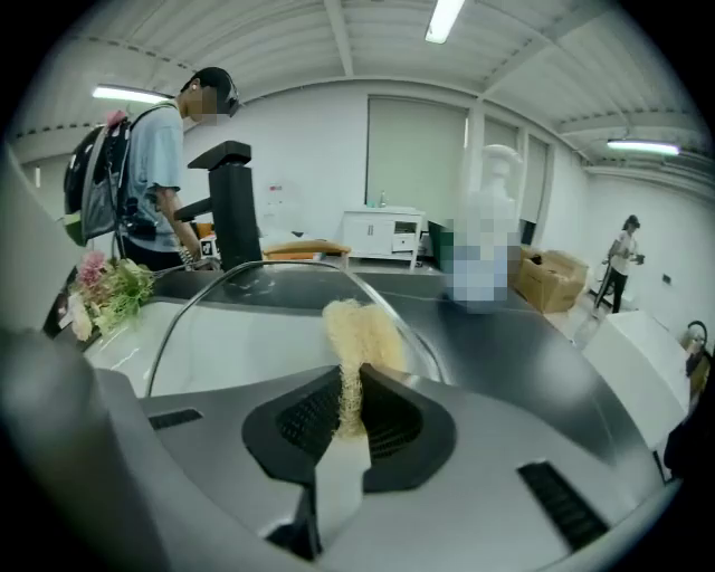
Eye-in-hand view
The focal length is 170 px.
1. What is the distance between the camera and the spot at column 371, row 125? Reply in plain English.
I'd say 1.93 m.
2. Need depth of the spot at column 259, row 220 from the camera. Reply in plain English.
Around 2.31 m.
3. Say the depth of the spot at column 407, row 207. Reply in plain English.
I'd estimate 2.42 m.
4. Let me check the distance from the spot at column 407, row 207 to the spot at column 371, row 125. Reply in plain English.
They're about 1.36 m apart.
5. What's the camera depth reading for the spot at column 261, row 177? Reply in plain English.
Somewhere near 2.21 m.
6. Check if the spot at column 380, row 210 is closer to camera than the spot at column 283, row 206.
yes
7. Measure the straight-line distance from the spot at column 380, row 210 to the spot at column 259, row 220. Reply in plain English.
The distance is about 1.85 m.
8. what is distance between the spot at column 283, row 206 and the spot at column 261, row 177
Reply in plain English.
Around 0.69 m, point to point.
